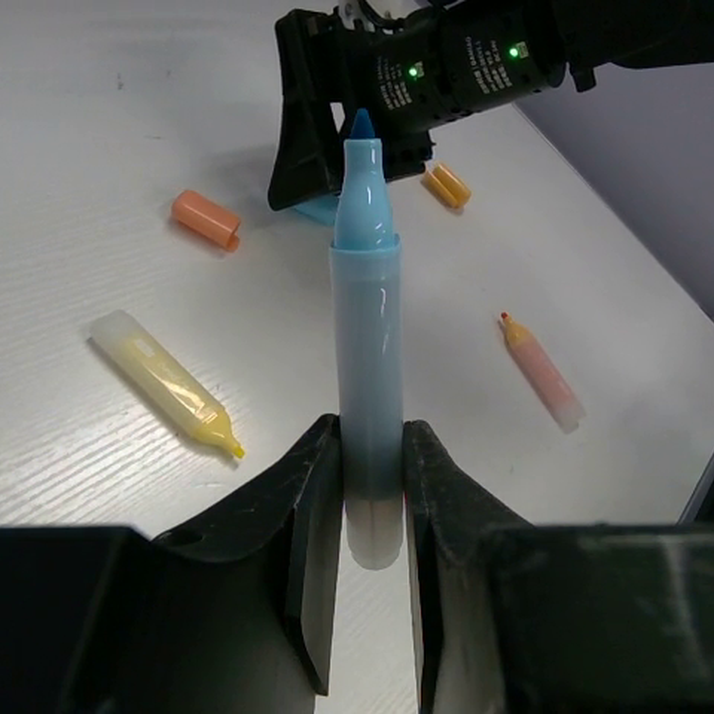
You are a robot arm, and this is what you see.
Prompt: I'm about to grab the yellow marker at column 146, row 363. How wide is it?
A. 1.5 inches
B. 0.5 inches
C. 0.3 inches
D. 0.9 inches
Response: D.

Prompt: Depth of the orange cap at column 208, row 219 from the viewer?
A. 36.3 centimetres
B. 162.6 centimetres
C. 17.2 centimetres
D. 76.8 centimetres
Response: A.

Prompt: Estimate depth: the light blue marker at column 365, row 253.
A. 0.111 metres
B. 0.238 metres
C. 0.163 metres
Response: A.

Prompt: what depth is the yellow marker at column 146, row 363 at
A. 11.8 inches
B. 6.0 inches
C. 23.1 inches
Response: A.

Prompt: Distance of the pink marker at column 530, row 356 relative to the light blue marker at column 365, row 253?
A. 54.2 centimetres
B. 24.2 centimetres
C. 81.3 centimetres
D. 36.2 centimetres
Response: D.

